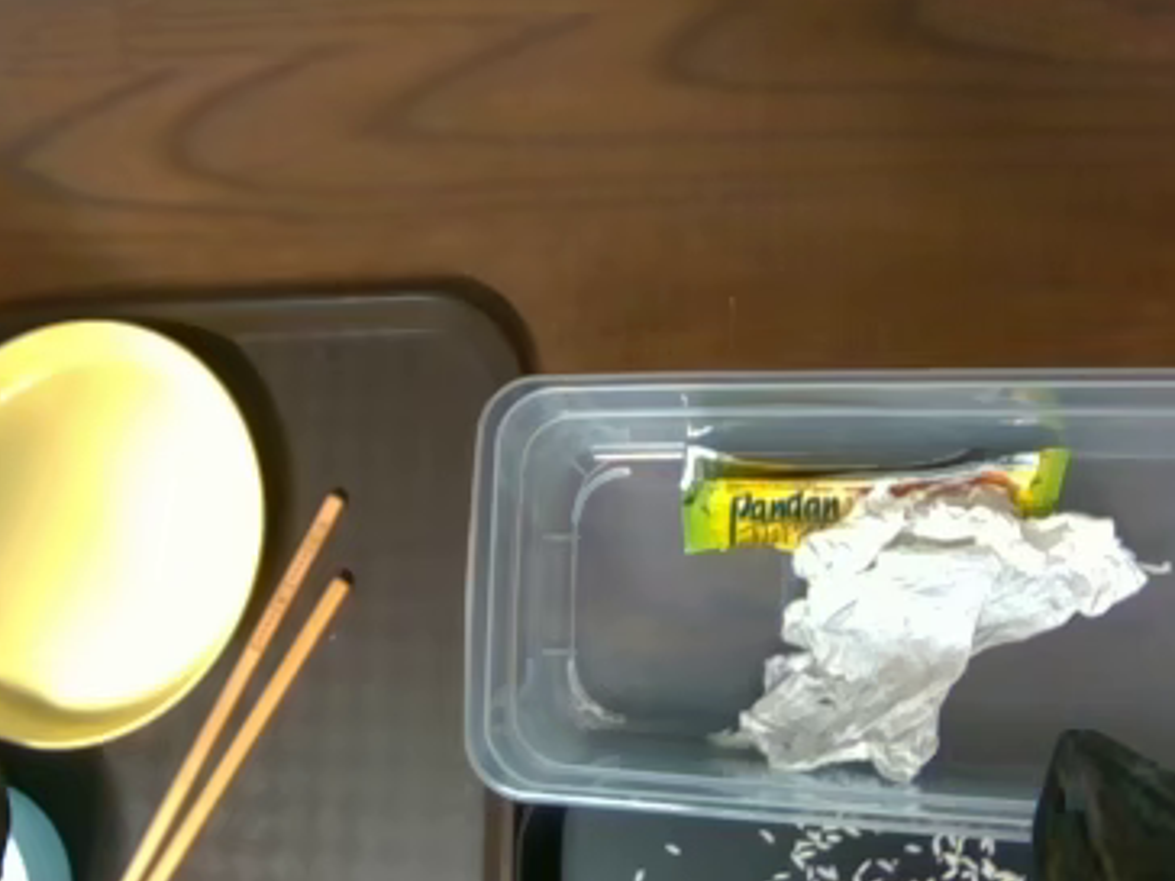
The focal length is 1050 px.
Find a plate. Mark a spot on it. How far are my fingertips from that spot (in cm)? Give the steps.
Where the fingertips would meet: pixel (505, 818), depth ≈ 9.5 cm
Plate: pixel (75, 517), depth ≈ 47.8 cm
Forward = object depth - fingertip depth = 47.8 - 9.5 = 38.3 cm
Right of the fingertips ≈ -19.7 cm
Down from the fingertips ≈ 0.4 cm
Distance = √(forward² + right² + down²) = √(38.3² + (-19.7)² + 0.4²) = 43.1 cm
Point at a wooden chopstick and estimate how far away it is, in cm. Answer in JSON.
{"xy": [334, 501], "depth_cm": 45.2}
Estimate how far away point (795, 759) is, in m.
0.368
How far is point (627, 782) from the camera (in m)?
0.338
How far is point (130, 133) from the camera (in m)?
0.514
